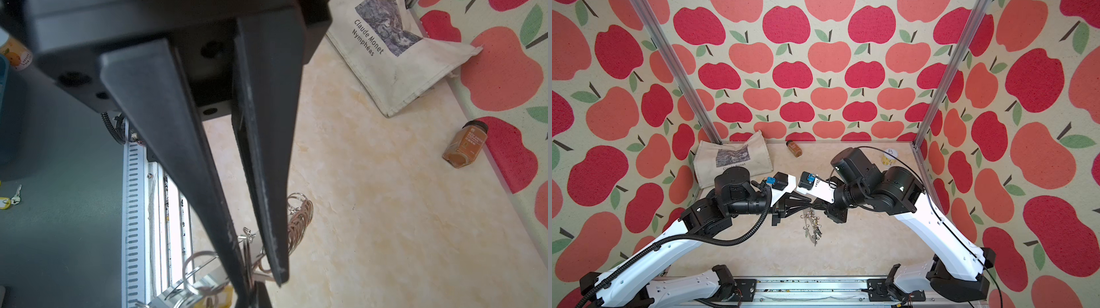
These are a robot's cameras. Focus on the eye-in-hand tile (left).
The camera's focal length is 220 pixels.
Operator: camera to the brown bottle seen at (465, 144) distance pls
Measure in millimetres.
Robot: I'd say 490 millimetres.
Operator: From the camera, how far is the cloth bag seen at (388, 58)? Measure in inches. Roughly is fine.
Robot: It's roughly 21 inches from the lens.
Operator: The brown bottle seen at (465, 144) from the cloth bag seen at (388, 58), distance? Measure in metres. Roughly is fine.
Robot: Looks like 0.25 metres.
